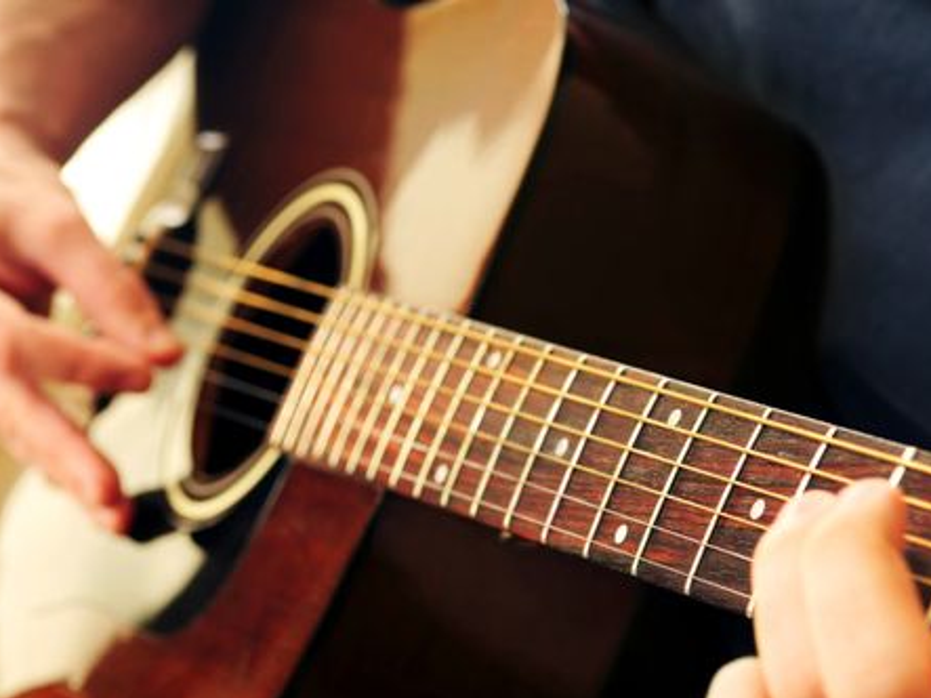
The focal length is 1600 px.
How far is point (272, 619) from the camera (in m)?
0.473
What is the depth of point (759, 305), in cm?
48.2
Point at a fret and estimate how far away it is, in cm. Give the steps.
Location: (726, 497)
Opposite edges: (686, 593), (768, 406)
Size in the image = sqrt((768 - 686)**2 + (593 - 406)**2) = 204 px
True size ~ 4.7 cm
Distance from the camera = focal length * true size / size in the image = 1600 * 4.7 / 204 = 36.9 cm
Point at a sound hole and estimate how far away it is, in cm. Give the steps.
Location: (261, 352)
Opposite edges: (196, 495), (324, 217)
Size in the image = sqrt((324 - 196)**2 + (495 - 217)**2) = 306 px
True size ~ 10.7 cm
Distance from the camera = focal length * true size / size in the image = 1600 * 10.7 / 306 = 55.9 cm
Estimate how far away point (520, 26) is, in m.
0.498
